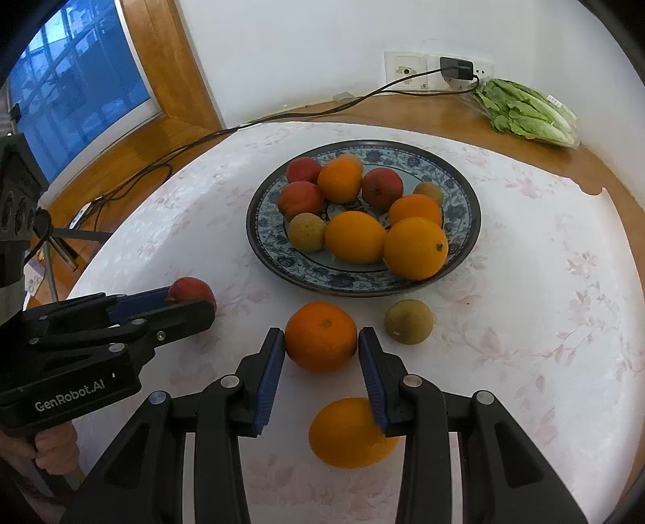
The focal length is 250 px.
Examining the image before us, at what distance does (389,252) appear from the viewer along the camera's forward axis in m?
0.125

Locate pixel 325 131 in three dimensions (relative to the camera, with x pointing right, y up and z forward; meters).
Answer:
(0.008, 0.193, 0.304)

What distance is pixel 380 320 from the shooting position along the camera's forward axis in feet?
0.449

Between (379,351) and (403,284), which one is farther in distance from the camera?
(403,284)

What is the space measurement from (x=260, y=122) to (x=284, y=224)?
29.5 cm

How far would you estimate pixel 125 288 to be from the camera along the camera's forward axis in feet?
0.631

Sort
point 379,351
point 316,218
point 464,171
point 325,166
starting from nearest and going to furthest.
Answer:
point 379,351
point 316,218
point 325,166
point 464,171

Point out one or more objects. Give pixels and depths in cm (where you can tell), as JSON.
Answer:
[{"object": "cable", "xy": [282, 117]}, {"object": "white floral cloth", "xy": [544, 302]}, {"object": "wooden worktop", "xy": [423, 111], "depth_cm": 31.8}, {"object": "plate", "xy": [464, 194], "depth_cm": 16.2}, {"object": "small brown fruit", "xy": [408, 321], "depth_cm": 11.5}]

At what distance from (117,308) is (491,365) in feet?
0.730

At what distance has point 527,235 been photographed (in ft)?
0.484

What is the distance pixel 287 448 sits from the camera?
4.10 inches

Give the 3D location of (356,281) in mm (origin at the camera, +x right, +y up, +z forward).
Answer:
(21, -6, 143)

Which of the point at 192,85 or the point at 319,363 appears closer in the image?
the point at 319,363

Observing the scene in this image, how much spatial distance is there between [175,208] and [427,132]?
333 millimetres

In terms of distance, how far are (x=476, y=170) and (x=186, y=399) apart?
290mm

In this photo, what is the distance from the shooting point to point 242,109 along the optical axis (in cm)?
38.4

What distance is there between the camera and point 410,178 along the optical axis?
19.7cm

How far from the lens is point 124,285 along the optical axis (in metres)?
0.195
